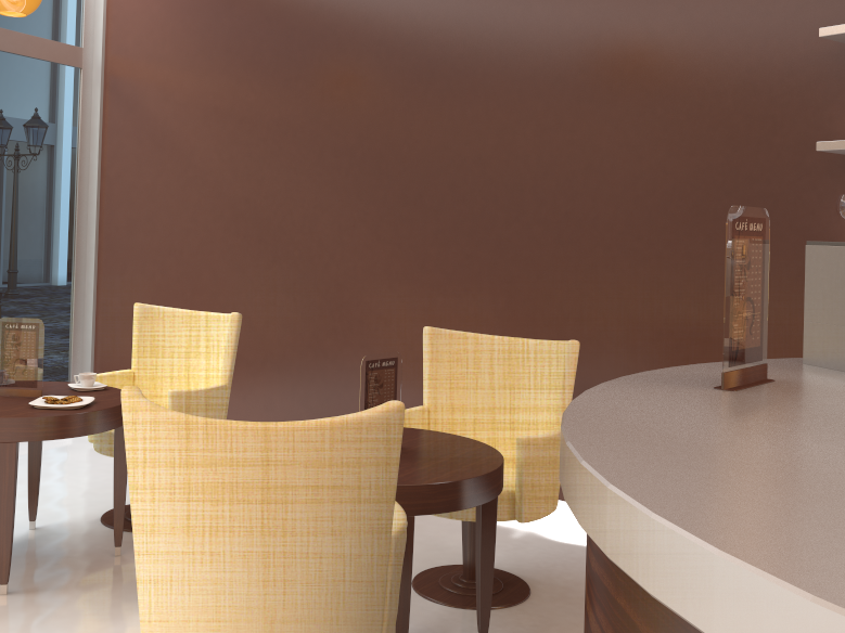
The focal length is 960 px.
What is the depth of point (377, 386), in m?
3.264
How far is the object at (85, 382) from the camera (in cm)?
434.1
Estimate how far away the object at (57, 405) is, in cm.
394.5
